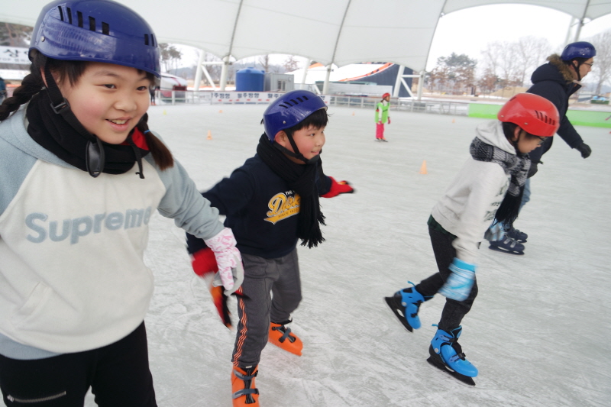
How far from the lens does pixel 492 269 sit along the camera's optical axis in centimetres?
305

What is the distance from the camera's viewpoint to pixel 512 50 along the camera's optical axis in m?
36.2

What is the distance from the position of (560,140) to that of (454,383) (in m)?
11.7

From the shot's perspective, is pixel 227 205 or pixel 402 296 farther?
pixel 402 296

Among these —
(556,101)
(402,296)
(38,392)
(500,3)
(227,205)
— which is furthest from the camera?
(500,3)

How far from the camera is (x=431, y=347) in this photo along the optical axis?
6.63 ft

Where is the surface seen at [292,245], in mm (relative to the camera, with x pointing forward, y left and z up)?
(1830, 56, -187)

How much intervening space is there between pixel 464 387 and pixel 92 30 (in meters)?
1.93

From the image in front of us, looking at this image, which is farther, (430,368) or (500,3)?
(500,3)

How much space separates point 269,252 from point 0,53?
2180cm

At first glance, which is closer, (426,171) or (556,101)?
(556,101)

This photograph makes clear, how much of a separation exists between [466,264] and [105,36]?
4.88ft

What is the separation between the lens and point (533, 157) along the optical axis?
3.15 metres

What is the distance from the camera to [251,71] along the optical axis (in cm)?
2561

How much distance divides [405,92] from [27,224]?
48265mm

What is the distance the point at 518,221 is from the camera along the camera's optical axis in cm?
416

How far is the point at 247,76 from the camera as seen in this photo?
84.4 feet

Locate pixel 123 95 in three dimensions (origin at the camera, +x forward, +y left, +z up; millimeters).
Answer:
(933, 413, 246)

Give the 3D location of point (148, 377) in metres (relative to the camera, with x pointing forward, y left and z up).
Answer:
(1.20, 0.46, -0.51)

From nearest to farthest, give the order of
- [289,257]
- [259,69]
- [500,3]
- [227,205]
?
[227,205] < [289,257] < [500,3] < [259,69]

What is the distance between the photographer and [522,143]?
5.92ft

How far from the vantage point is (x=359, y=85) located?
112ft

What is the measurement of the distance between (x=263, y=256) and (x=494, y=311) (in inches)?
61.7
